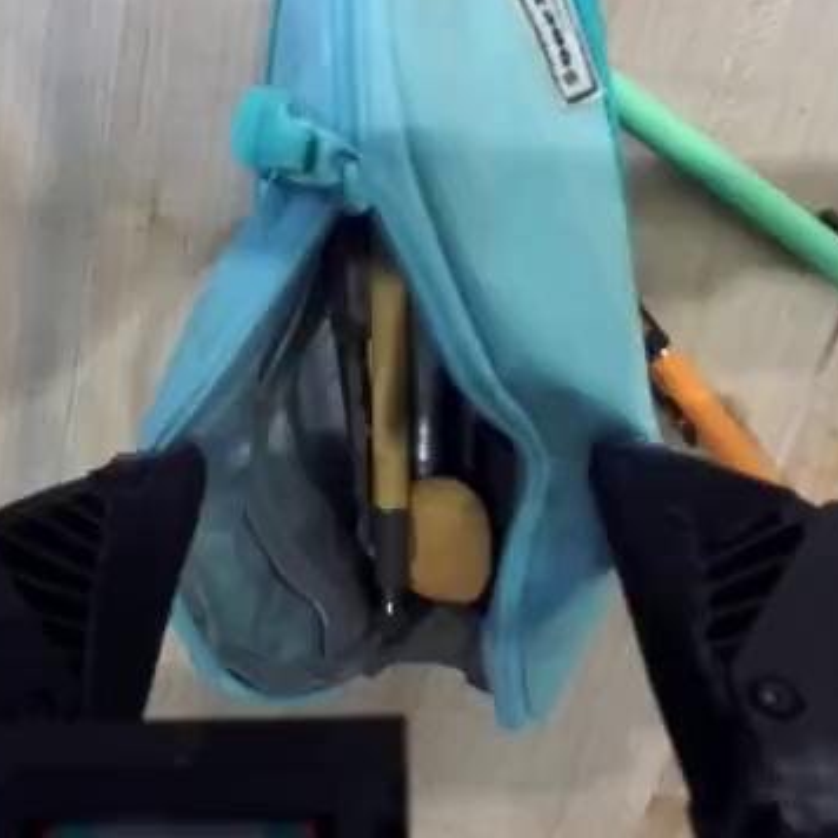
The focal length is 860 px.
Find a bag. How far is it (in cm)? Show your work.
Location: (424, 128)
Endpoints: (173, 358), (643, 358)
Apparent span = 643 - 173 = 470 px
Real span ~ 11.1 cm
Distance = focal length * real span / apparent span = 860 * 11.1 / 470 = 20.3 cm
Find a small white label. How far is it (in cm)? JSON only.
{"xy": [566, 36], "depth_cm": 20.4}
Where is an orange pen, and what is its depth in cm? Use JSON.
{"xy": [728, 441], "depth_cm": 26.1}
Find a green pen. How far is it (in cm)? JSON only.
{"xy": [822, 238], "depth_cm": 24.1}
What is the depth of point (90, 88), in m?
0.259
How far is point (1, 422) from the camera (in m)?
0.296
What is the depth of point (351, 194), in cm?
19.3
